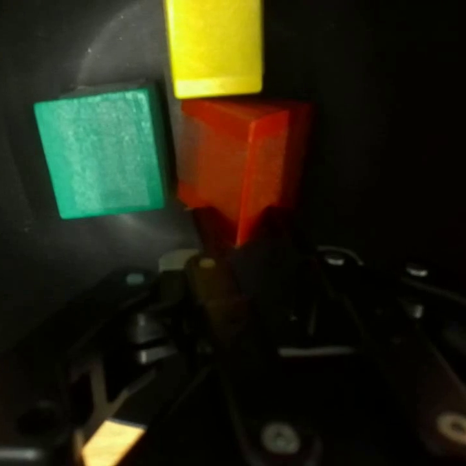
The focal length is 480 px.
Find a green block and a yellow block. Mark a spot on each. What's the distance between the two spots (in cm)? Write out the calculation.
Green block: at (102, 131), depth ~ 16.2 cm
Yellow block: at (214, 26), depth ~ 14.2 cm
Gap across the image ~ 4.6 cm
Depth gap = 16.2 - 14.2 = 2.0 cm
Straight-line distance = sqrt(gap across the image**2 + depth gap**2) = sqrt(4.6**2 + 2.0**2) = 5.0 cm
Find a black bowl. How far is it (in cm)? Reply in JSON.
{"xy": [427, 76], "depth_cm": 14.8}
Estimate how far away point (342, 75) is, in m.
0.167
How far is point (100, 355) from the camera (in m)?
0.102
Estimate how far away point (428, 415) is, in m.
0.070
